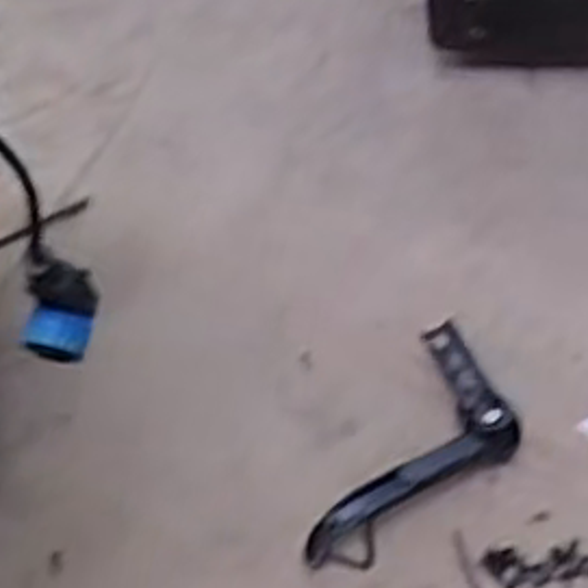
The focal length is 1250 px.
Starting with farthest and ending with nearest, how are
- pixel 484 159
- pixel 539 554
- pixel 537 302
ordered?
pixel 484 159, pixel 537 302, pixel 539 554

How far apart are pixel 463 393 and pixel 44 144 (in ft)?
1.710

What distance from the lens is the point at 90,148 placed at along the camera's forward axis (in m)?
1.250

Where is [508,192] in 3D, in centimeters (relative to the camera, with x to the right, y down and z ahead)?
(20.3, -9.7, 117.6)

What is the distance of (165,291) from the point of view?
44.05 inches

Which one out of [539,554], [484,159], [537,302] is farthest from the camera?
[484,159]

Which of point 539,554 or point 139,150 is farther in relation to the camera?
point 139,150

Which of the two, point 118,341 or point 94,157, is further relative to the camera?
point 94,157

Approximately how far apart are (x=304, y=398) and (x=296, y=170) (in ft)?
0.797

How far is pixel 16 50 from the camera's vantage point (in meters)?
1.394

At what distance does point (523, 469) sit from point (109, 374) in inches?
13.98

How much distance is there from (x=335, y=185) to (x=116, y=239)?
208 mm

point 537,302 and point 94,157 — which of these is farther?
point 94,157

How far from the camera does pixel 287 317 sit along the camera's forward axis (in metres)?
1.098

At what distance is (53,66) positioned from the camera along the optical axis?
4.537 feet

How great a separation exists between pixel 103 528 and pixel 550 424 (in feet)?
1.189

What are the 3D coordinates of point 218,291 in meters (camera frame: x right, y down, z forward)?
(-0.067, -0.002, 1.115)

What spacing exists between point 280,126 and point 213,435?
346mm

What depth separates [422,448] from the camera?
99.9cm

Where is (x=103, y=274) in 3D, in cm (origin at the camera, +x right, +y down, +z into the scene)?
(-17.0, -1.8, 113.2)

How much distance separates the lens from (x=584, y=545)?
3.105 feet

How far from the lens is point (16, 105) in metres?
1.344

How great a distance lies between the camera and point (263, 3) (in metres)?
1.391
